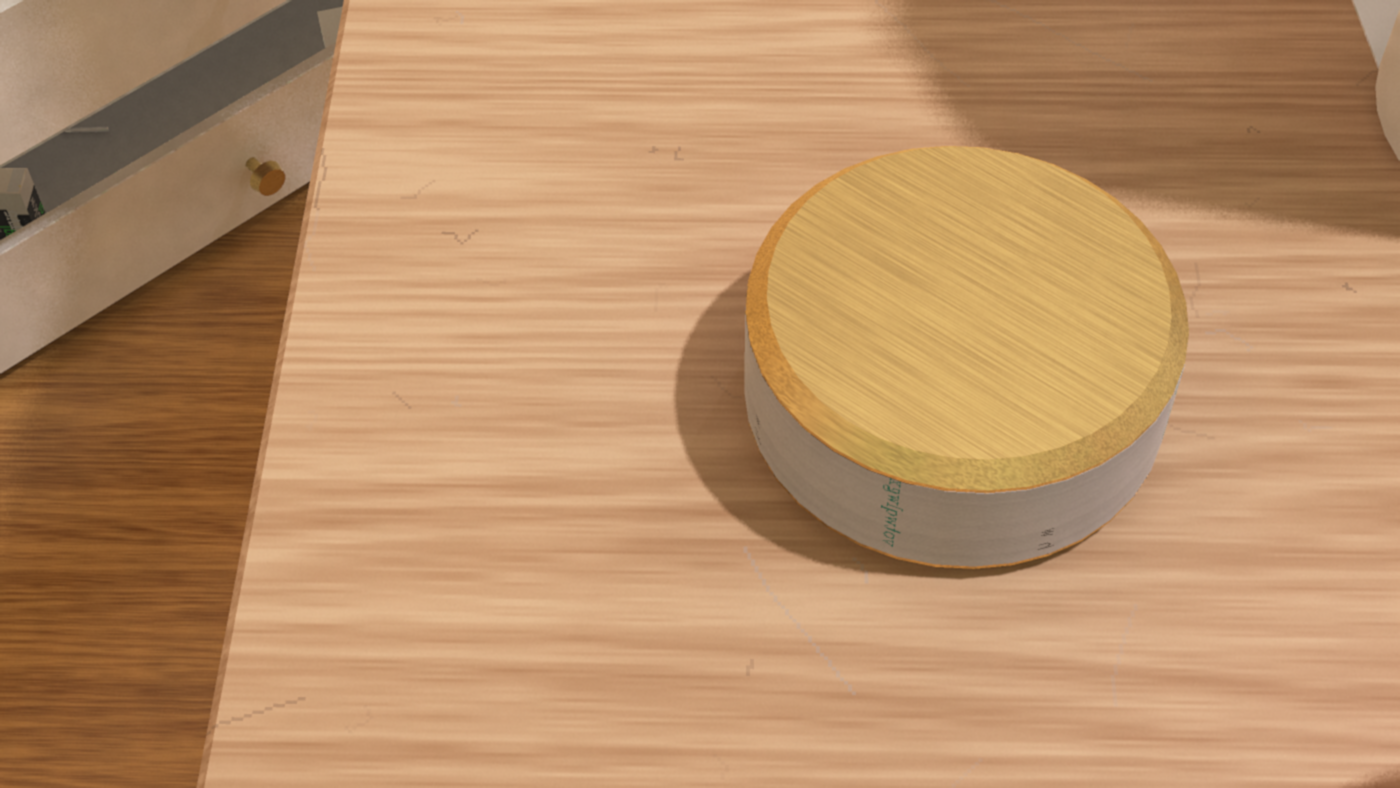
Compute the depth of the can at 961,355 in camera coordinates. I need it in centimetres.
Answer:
37.6cm.
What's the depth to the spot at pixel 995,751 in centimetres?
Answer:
36.6cm.
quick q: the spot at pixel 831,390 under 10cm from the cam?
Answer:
No.
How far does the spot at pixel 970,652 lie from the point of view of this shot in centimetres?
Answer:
37.8cm.
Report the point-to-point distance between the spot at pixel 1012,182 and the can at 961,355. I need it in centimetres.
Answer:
4.5cm.
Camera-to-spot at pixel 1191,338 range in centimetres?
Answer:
42.2cm.
